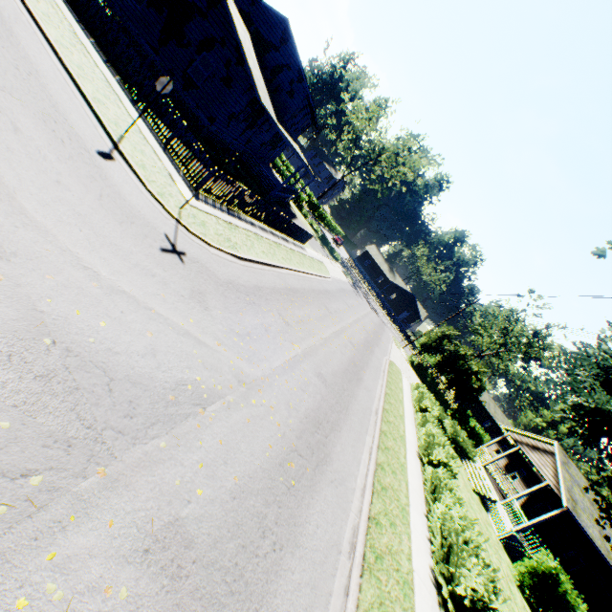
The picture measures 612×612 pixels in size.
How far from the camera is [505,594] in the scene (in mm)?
13648

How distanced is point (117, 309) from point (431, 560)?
11.3 m

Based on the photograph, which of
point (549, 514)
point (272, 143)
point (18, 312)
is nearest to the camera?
point (18, 312)

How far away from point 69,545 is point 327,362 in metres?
10.5

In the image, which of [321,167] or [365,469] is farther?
[321,167]

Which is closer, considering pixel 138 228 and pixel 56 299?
pixel 56 299

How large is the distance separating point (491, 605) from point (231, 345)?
9.80 metres

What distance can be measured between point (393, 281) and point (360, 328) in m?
49.4

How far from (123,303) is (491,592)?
11895 mm

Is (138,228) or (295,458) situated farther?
(138,228)

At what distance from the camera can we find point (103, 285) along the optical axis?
5520mm

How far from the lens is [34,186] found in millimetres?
5609

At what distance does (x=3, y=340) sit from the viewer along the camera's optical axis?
3701mm

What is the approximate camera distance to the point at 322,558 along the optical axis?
586 cm

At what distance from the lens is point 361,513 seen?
7949 millimetres

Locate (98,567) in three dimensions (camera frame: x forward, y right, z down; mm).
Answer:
(3160, -2148, 2701)

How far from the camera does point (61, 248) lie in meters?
5.26

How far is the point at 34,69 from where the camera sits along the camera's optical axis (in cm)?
820

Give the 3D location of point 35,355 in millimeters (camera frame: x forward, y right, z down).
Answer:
(3902, -3445, 628)

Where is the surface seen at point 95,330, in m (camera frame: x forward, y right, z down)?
(4.82, -3.32, 0.38)

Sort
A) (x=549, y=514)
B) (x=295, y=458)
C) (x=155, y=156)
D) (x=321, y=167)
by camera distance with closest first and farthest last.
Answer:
(x=295, y=458)
(x=155, y=156)
(x=549, y=514)
(x=321, y=167)

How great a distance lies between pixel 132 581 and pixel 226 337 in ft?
16.4

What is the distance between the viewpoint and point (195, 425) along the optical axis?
17.4 ft
